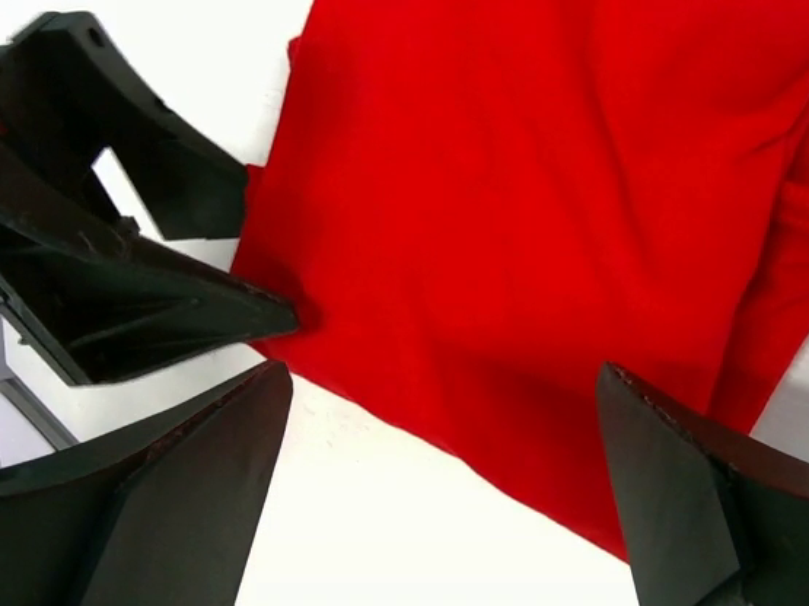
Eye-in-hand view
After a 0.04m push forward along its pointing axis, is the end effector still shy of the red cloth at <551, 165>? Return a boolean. True
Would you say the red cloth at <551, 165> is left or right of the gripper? Right.
